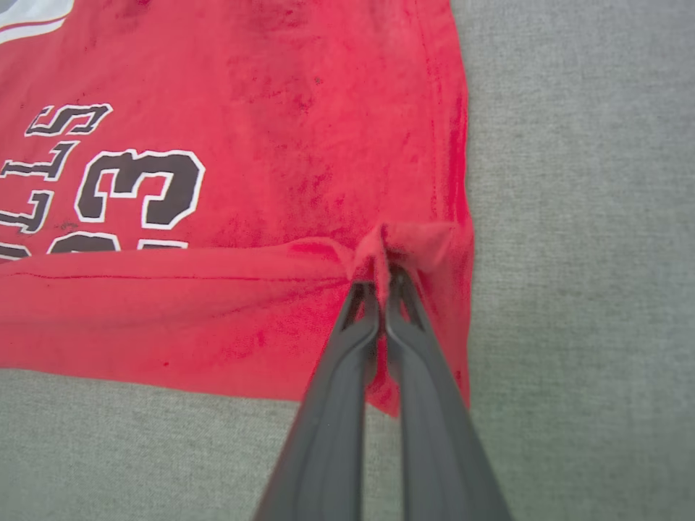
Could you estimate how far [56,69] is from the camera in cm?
25.3

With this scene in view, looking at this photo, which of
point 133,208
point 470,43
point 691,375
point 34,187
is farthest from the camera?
point 34,187

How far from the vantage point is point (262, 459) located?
0.15m

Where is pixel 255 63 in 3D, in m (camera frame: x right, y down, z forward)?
(-0.051, -0.110, 0.198)

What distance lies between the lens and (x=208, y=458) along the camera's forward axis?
6.13 inches

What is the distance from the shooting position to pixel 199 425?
0.16 m

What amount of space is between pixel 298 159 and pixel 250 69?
67 millimetres

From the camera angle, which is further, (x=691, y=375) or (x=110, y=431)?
(x=110, y=431)

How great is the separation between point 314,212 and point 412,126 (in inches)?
2.39

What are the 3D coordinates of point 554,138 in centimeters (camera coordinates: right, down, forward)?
(8.9, -5.2, 14.2)

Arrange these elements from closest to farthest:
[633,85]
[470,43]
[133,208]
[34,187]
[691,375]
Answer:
[691,375] < [633,85] < [470,43] < [133,208] < [34,187]

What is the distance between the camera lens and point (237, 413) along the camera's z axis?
0.510ft

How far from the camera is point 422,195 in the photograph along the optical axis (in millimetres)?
152

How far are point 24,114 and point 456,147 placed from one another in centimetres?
29.1

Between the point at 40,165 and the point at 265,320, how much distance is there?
0.619 feet

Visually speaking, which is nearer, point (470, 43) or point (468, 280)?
point (468, 280)

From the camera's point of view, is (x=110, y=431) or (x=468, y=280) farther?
(x=110, y=431)

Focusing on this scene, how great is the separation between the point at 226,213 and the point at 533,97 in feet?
0.50

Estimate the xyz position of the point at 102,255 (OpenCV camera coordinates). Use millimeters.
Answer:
(-115, -3, 173)

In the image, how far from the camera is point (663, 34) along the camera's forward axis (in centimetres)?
14.3

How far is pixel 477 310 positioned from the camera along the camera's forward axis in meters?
0.13

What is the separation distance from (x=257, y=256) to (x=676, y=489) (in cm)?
17.8

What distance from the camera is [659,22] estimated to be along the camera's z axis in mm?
146
